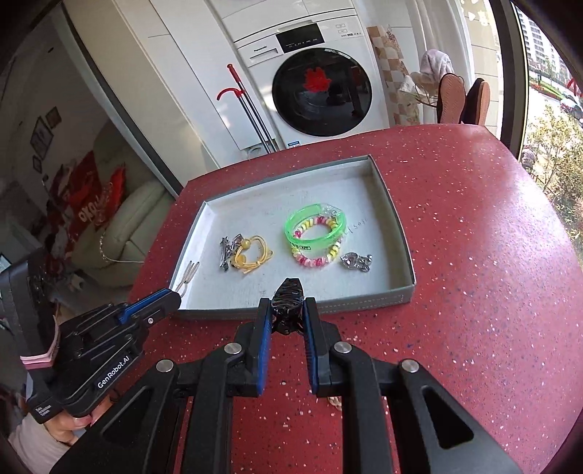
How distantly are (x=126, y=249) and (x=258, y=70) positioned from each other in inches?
42.10

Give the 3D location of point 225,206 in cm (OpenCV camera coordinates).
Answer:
(-10.7, -7.5, 38.2)

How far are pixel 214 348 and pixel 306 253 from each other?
157 mm

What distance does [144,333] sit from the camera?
0.479 feet

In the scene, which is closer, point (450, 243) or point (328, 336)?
point (328, 336)

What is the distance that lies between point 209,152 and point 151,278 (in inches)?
29.85

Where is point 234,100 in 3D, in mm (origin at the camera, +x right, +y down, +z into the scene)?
(-271, -783, 975)

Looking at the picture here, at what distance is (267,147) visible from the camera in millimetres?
987

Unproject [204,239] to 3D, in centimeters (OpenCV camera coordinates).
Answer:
(-13.7, -1.6, 36.2)

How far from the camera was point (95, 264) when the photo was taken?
1046 millimetres

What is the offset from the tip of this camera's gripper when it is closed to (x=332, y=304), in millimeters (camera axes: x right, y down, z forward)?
(41, 12, 61)

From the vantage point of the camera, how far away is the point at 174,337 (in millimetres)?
268

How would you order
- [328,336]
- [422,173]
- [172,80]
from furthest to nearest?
[172,80] > [422,173] > [328,336]

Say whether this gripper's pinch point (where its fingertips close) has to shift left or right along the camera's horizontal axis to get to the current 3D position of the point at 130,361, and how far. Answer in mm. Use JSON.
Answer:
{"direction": "left", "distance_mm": 107}

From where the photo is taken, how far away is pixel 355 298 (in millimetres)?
180

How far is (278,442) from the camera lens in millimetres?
150

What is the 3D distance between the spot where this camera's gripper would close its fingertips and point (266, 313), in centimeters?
3.1

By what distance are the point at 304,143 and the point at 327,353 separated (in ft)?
4.10

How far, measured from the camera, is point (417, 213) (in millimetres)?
242

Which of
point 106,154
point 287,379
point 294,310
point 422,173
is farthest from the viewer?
point 106,154

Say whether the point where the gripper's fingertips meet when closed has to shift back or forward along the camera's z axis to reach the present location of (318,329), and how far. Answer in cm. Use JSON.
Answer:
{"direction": "back", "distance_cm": 4.3}

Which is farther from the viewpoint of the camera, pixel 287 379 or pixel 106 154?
pixel 106 154

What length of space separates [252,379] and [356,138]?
45.0 centimetres

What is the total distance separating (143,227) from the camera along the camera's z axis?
3.151 feet

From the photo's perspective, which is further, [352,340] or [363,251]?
[363,251]

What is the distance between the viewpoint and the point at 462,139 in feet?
0.93

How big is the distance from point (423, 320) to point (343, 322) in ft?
0.26
